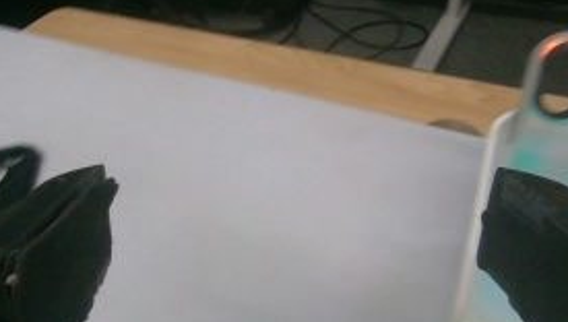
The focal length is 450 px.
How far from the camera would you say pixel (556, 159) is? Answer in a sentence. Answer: The range from the camera to pixel (556, 159) is 213mm.
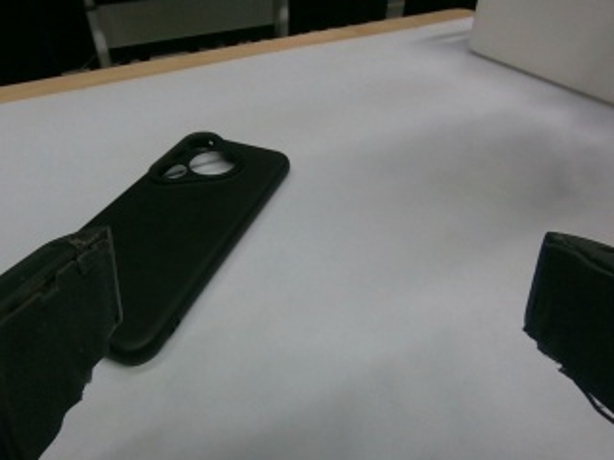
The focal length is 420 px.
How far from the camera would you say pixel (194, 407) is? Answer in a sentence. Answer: The range from the camera to pixel (194, 407) is 154mm.
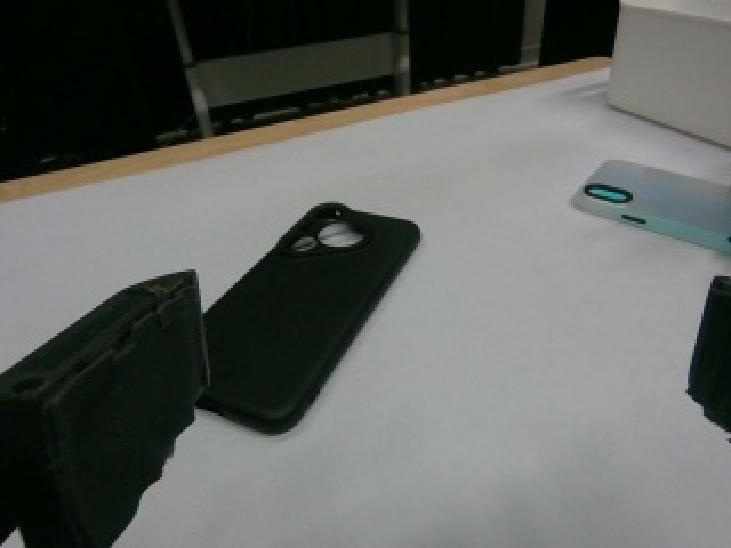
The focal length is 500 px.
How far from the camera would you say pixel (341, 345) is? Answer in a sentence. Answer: The range from the camera to pixel (341, 345) is 238mm.
